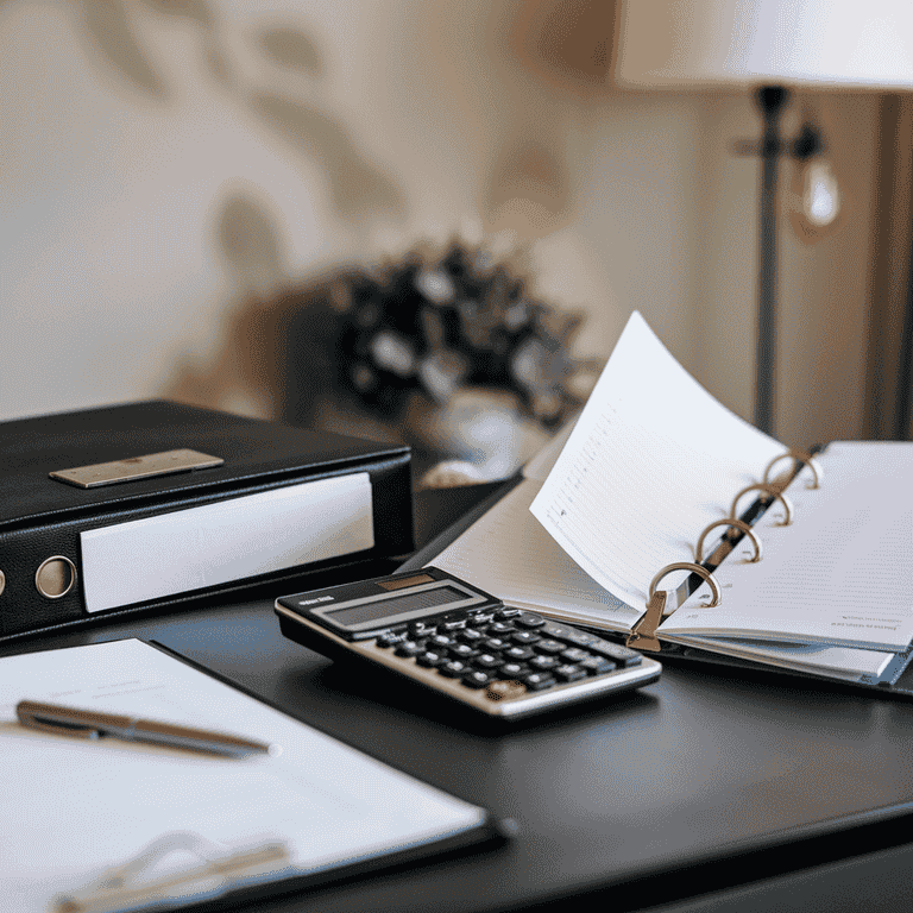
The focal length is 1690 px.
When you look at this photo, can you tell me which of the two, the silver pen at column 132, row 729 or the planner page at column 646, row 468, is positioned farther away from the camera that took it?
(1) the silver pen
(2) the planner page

(2) the planner page

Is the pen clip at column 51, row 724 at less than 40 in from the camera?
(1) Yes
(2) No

(1) Yes

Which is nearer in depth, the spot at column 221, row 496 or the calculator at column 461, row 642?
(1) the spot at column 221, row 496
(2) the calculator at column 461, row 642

(2) the calculator at column 461, row 642

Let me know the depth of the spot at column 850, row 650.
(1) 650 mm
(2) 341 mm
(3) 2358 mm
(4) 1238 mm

(1) 650 mm

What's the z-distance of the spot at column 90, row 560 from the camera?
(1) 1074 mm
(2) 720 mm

(2) 720 mm

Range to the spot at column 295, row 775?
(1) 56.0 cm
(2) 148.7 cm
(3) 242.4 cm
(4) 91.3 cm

(1) 56.0 cm

